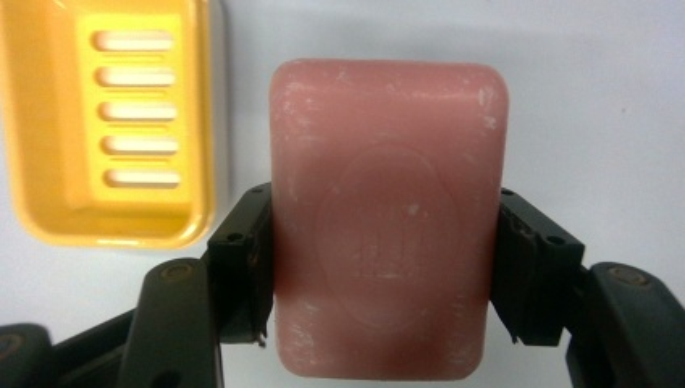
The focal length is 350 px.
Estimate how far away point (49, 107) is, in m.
0.170
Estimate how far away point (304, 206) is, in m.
0.068
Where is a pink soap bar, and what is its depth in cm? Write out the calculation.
Position in the image: (388, 219)
Edges: (275, 219), (496, 219)
Apparent size = 496 - 275 = 221 px
Physical size: about 4.5 cm
Depth = focal length * physical size / apparent size = 350 * 4.5 / 221 = 7.1 cm
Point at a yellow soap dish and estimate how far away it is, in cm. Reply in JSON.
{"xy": [49, 122], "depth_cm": 17.0}
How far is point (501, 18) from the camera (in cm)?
17.4
